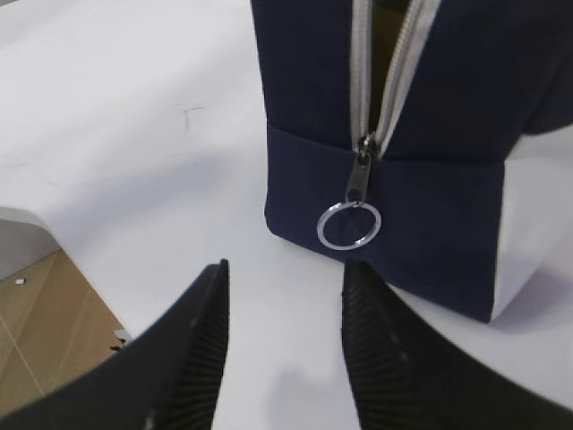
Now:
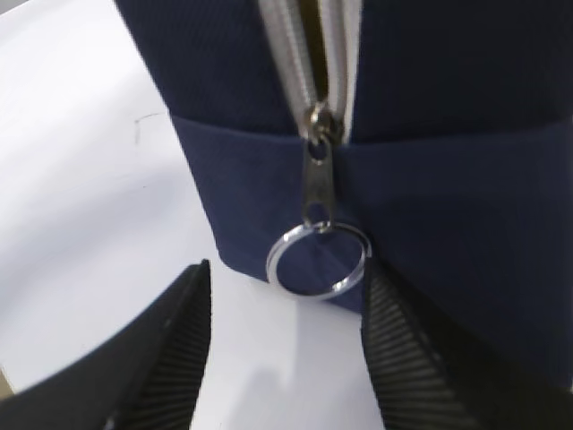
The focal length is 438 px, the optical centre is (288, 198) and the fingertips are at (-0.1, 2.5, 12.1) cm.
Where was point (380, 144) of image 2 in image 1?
[400, 161]
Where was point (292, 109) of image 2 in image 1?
[352, 135]
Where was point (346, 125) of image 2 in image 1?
[382, 148]
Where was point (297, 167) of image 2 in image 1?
[347, 168]
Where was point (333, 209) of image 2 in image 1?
[365, 195]
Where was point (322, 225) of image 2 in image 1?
[356, 203]
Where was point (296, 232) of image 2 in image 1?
[338, 206]
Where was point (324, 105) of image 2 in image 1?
[372, 135]
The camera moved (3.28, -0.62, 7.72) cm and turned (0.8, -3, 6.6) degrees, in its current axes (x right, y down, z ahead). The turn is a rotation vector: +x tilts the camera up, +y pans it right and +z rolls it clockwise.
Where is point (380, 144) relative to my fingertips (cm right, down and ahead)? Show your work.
Match in image 1: (400, 161)
Lens distortion: small
With the camera's turn undone = (400, 161) rotated by (-0.8, 3, -6.6) degrees = (420, 153)
Shift in x = 420 − 380 = 40 px
Pixels from centre = 420 − 288 = 132 px
Depth = (focal length × move right − pixels from centre × move ahead) ÷ shift = (438 × 3.28 − 132 × 7.72) ÷ 40 = (1436.64 − 1019.04) ÷ 40 = 417.6 ÷ 40 = 10.4 cm
Right of the camera = (x − centre x) × depth ÷ focal length = (380 − 288) × 10.4 ÷ 438 = 2.2 cm
Down from the camera = (y − centre y) × depth ÷ focal length = (144 − 198) × 10.4 ÷ 438 = -1.3 cm
Offset = (right, down, depth) − fingertips = (2.2, -1.3, 10.4) − (-0.1, 2.5, 12.1) = (2.3, -3.8, -1.7) cm
Between the fingers? no
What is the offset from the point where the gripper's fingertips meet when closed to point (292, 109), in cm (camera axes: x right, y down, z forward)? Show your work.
Match in image 1: (352, 135)
Lens distortion: small
With the camera's turn undone = (352, 135) rotated by (-0.8, 3, -6.6) degrees = (368, 132)
Shift in x = 368 − 292 = 76 px
Pixels from centre = 368 − 288 = 80 px
Depth = (focal length × move right − pixels from centre × move ahead) ÷ shift = (438 × 3.28 − 80 × 7.72) ÷ 76 = (1436.64 − 617.6) ÷ 76 = 819.04 ÷ 76 = 10.8 cm
Right of the camera = (x − centre x) × depth ÷ focal length = (292 − 288) × 10.8 ÷ 438 = 0.1 cm
Down from the camera = (y − centre y) × depth ÷ focal length = (109 − 198) × 10.8 ÷ 438 = -2.2 cm
Offset = (right, down, depth) − fingertips = (0.1, -2.2, 10.8) − (-0.1, 2.5, 12.1) = (0.2, -4.7, -1.3) cm
Between the fingers? no
